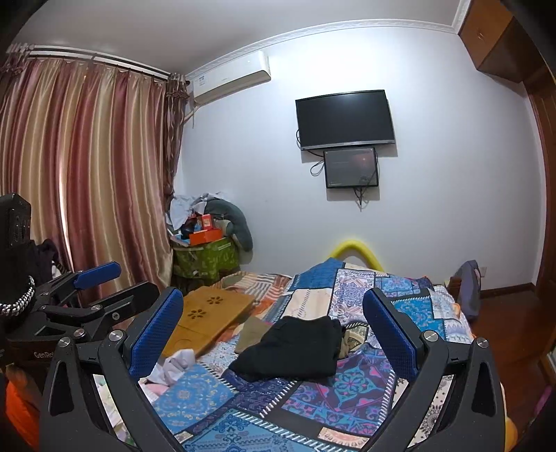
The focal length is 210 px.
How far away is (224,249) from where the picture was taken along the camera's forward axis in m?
1.816

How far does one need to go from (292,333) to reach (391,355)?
515mm

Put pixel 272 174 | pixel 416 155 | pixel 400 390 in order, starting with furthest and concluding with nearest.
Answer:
pixel 272 174 > pixel 416 155 > pixel 400 390

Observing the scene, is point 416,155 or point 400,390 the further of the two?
point 416,155

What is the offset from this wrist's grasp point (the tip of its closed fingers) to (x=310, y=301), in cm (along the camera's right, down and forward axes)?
(15.0, 23.9, 67.4)

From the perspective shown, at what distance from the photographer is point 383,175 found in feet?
4.666

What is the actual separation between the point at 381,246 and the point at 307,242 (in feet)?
2.041

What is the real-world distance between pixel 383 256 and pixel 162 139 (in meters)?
2.339

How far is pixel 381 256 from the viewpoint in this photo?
1.546 meters

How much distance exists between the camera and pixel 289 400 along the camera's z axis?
31.1 centimetres

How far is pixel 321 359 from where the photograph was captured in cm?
40.4

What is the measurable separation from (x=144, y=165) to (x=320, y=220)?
5.349 ft

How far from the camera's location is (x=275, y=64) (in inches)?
61.53

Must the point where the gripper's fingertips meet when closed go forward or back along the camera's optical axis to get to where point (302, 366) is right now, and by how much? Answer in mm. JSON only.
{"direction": "forward", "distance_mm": 266}

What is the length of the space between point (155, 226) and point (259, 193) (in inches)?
38.44

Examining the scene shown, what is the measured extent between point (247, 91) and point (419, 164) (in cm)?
165.1

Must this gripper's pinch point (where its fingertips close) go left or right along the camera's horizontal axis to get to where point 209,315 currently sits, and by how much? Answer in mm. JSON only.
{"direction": "left", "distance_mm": 267}

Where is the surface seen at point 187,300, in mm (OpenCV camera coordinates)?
(-419, 340, 965)

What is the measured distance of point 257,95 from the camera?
171.2cm

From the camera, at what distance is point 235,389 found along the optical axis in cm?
40.3

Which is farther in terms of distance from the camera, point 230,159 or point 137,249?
point 230,159

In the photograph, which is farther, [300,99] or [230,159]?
[230,159]

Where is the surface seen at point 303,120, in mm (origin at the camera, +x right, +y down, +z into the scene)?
(248, -870, 1523)

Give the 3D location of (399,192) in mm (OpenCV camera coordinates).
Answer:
(955, -289, 1397)

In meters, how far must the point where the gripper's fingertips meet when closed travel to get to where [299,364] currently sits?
0.381

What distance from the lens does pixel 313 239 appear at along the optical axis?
5.771 feet

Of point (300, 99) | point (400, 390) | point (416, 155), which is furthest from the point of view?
point (300, 99)
